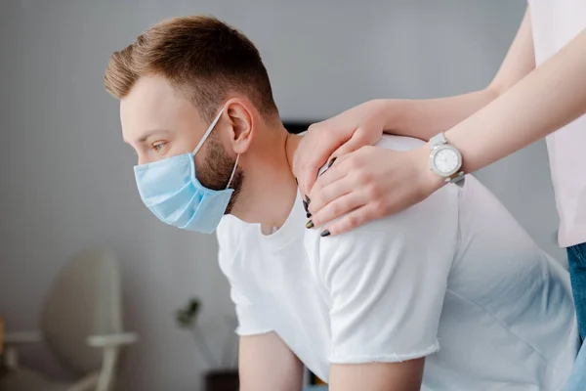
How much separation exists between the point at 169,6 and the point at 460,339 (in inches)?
142

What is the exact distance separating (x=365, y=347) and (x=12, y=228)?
3.54m

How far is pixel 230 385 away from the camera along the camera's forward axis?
3986mm

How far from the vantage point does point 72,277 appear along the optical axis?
386cm

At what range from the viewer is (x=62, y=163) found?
4.17 m

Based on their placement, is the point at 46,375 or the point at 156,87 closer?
the point at 156,87

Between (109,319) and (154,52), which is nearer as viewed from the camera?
(154,52)

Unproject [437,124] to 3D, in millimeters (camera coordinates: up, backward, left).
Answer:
(127, -1251, -258)

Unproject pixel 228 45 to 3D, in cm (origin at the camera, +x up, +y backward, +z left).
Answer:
(28, -130, 12)

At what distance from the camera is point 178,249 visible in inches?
169

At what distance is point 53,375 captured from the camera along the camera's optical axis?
402 cm

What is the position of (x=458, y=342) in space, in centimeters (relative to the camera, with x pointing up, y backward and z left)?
(-24, -114, -27)

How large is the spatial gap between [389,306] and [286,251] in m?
0.29

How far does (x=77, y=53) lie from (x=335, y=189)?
358cm

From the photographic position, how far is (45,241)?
13.5 feet

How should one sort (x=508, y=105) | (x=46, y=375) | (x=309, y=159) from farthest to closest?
(x=46, y=375), (x=309, y=159), (x=508, y=105)

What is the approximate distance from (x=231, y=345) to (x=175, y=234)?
0.78 m

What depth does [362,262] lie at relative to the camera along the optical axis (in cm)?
101

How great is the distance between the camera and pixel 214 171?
49.4 inches

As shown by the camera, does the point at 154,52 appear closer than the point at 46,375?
Yes

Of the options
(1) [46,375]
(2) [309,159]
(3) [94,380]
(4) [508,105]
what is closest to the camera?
(4) [508,105]

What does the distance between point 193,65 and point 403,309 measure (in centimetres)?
58

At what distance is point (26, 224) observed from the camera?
4.10 m
